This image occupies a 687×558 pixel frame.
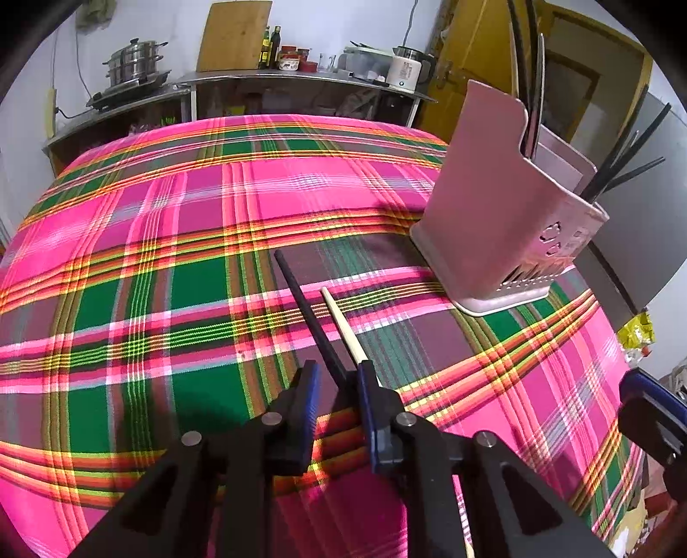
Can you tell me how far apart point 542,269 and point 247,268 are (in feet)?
0.722

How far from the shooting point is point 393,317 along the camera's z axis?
0.157 metres

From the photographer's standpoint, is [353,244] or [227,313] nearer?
[227,313]

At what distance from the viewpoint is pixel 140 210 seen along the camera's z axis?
171mm

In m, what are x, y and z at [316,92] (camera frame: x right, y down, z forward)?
(-0.128, -1.121, 1.094)

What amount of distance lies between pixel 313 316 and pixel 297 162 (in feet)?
0.630

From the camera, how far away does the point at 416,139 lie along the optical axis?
42.6 centimetres

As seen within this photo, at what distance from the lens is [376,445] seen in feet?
0.229

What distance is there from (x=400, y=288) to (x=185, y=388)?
14.2 centimetres

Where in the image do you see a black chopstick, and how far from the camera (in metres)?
[307,309], 0.149 metres

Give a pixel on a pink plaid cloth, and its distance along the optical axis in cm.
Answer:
[180, 241], 16.1 cm

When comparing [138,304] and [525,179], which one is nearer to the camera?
[525,179]

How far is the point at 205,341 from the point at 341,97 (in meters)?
1.544

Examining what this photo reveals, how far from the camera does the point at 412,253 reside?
19.9cm

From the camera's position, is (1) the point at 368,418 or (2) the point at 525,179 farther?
(2) the point at 525,179

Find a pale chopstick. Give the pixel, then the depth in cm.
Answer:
[344,326], 14.2 cm

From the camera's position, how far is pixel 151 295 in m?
0.132

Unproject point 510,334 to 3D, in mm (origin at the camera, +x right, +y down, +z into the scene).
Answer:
(128, 26, 168)

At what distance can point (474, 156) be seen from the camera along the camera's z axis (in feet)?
0.440

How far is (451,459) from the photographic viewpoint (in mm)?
63
